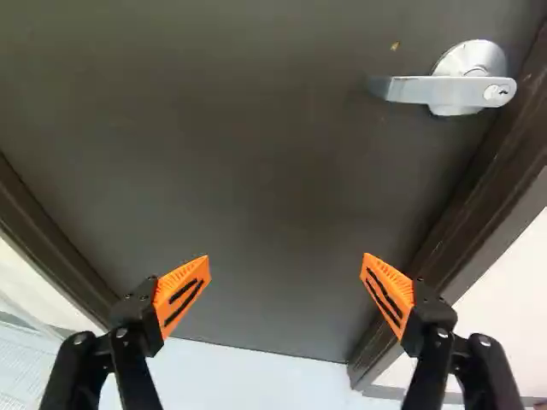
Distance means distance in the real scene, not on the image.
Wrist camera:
A straight line from the spot at column 68, row 96 to the spot at column 67, row 257 would be 45.1 centimeters long.
The z-distance from the camera to the spot at column 393, row 192 is 34.2 centimeters.
The spot at column 424, row 351 sits 9.5 centimeters from the camera.
